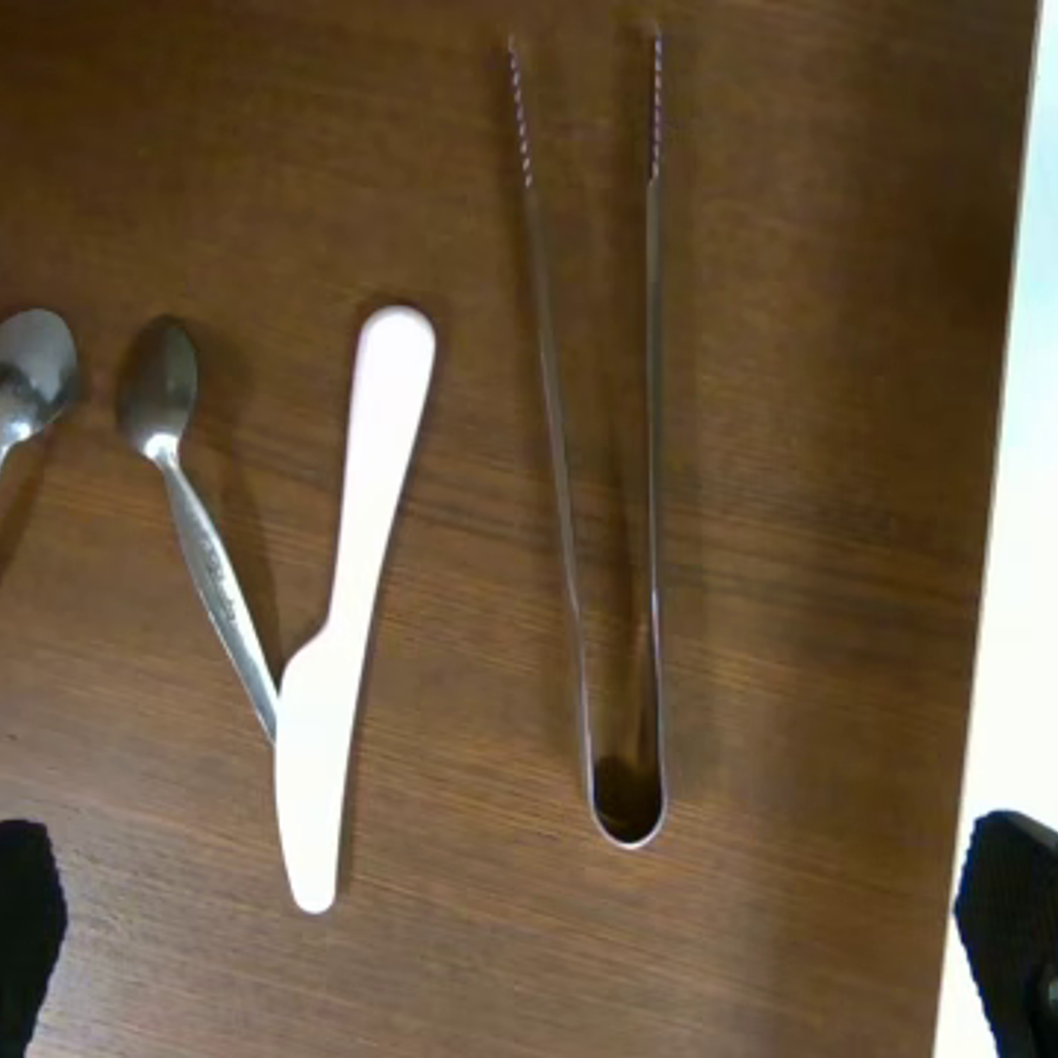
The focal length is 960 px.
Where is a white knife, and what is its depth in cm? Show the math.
Pixel: (321, 677)
Edges: (290, 879), (397, 306)
Apparent span = √((397 - 290)² + (879 - 306)²) = 583 px
Real span ≈ 16.9 cm
Depth = focal length × real span / apparent span = 960 × 16.9 / 583 = 27.8 cm
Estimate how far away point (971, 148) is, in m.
0.270
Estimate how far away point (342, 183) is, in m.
0.283
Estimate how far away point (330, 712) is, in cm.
27.6
